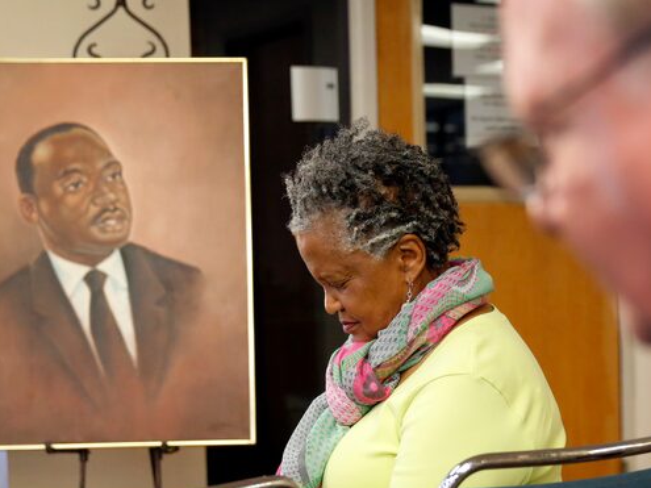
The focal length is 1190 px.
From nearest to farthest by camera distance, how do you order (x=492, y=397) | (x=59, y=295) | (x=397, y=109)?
(x=492, y=397) → (x=59, y=295) → (x=397, y=109)

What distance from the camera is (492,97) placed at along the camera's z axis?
3847 millimetres

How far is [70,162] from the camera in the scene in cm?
310

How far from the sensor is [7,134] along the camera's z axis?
10.1 ft

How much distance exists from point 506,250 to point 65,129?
155cm

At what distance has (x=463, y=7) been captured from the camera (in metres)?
3.85

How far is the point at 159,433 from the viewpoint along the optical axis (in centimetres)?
305

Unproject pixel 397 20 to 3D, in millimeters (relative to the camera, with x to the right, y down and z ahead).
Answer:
(227, -701, 3745)

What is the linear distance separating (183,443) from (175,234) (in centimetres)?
54

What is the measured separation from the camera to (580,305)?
13.5ft

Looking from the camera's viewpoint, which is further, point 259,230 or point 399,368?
point 259,230

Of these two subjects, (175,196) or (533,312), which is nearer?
(175,196)

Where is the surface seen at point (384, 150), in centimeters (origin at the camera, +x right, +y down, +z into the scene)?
(10, -16, 198)

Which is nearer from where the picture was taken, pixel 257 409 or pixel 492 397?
pixel 492 397

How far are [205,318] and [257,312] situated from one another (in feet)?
1.52

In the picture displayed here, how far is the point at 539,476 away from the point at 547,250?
233 centimetres

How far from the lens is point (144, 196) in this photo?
10.2ft

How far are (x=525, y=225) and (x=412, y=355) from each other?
7.22 feet

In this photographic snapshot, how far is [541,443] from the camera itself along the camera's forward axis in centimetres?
169

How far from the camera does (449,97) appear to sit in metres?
3.80

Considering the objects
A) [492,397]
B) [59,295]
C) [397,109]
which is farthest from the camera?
[397,109]

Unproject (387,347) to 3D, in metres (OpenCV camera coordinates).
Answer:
(0.10, 0.16, 1.85)

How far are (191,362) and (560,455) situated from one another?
1.77 m
